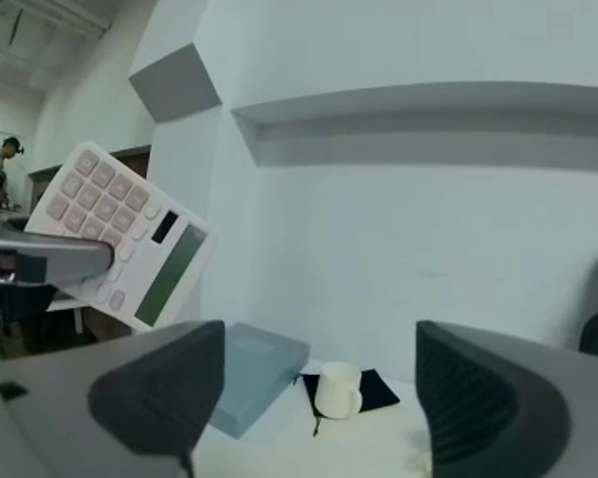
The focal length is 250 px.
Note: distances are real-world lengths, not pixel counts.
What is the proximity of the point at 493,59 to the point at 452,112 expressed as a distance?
193mm

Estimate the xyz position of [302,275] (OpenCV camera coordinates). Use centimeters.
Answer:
(1.0, 11.4, 78.4)

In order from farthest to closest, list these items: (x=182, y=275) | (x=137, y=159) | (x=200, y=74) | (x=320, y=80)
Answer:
(x=137, y=159)
(x=200, y=74)
(x=320, y=80)
(x=182, y=275)

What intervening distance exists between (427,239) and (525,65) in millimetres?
476

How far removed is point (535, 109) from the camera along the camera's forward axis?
16.94 inches

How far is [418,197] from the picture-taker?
0.62 m

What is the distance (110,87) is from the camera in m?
1.36

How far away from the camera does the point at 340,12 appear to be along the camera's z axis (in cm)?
52.6

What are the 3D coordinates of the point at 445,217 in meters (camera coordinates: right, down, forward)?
(0.375, -0.047, 0.586)

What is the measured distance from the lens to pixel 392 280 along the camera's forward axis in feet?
2.15

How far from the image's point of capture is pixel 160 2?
697mm

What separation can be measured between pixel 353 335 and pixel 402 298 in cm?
17.7

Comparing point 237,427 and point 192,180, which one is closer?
point 237,427

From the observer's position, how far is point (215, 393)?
8.5cm

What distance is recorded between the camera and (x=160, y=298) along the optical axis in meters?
0.22

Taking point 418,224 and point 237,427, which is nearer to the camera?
point 237,427

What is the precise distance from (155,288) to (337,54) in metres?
0.66

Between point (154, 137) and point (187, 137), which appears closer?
point (187, 137)

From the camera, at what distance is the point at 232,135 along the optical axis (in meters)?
0.75

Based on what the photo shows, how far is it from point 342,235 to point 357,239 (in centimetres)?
4.6

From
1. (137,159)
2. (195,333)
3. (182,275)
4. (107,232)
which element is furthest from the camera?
(137,159)

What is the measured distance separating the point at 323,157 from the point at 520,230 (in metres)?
0.58

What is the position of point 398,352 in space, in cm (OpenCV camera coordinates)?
(26.6, 31.6, 64.5)
